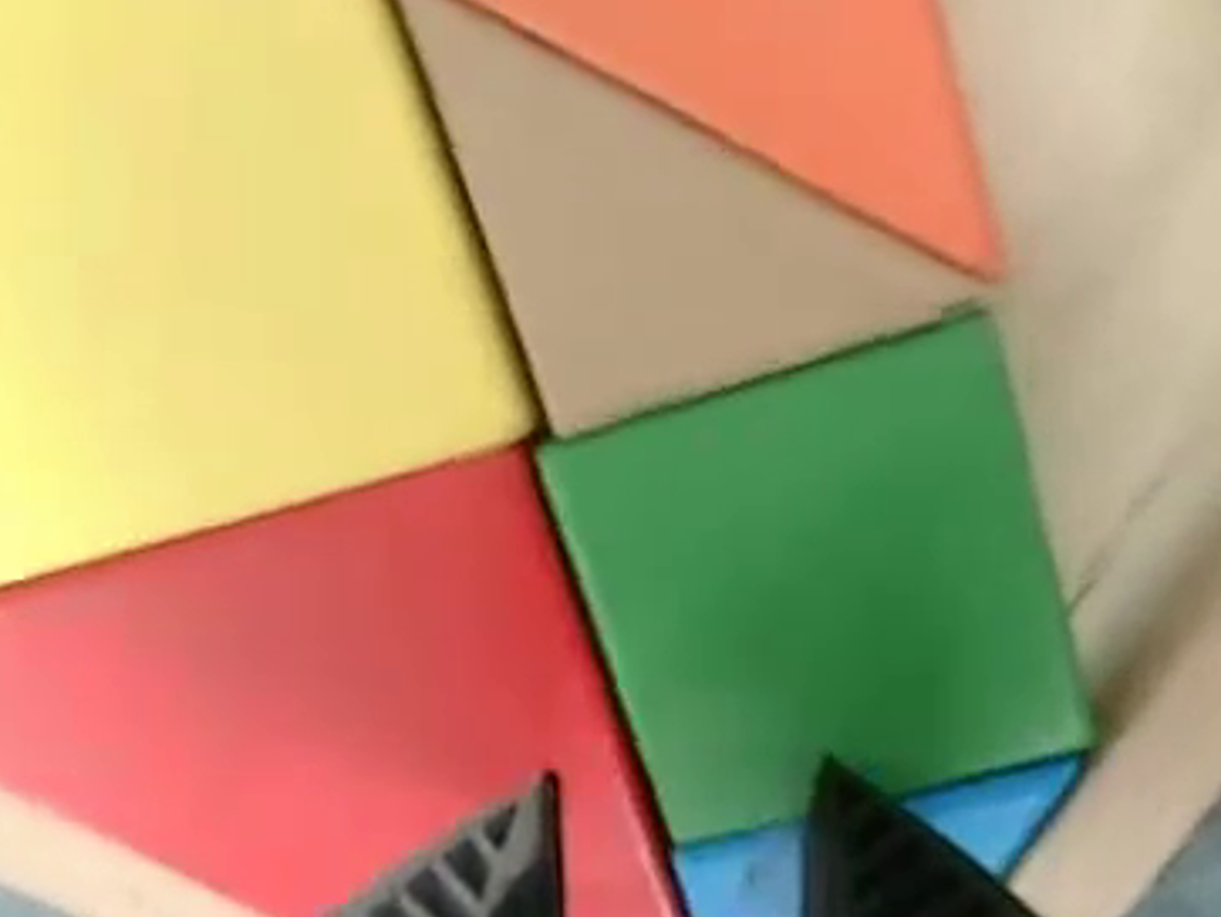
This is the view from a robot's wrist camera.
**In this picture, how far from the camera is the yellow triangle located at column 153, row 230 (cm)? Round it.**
10 cm

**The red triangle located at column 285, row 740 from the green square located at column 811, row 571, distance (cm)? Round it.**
4 cm

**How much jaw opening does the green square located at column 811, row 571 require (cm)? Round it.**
3 cm

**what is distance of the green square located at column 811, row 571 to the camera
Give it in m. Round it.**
0.11 m

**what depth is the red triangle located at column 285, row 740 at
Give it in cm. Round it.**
12 cm

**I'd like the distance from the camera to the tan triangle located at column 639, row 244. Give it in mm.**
105 mm

